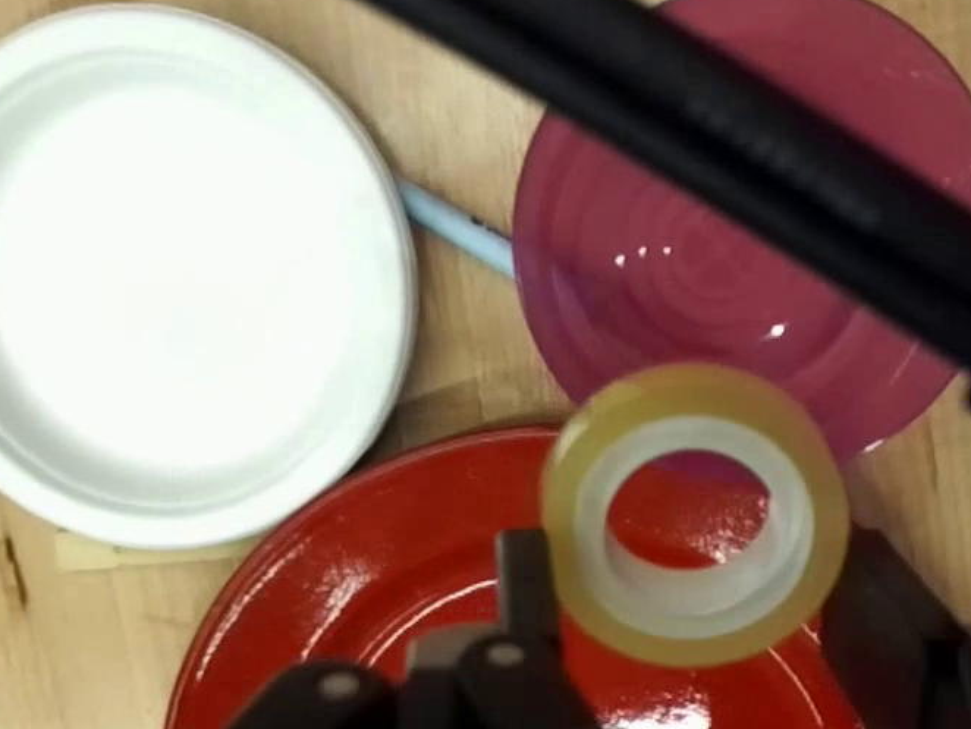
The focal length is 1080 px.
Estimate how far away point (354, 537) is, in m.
0.32
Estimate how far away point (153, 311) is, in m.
0.33
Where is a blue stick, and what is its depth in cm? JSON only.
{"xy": [458, 232], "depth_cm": 31.7}
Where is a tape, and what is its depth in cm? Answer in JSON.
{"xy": [698, 610], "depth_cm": 18.0}
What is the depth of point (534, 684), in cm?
11.9
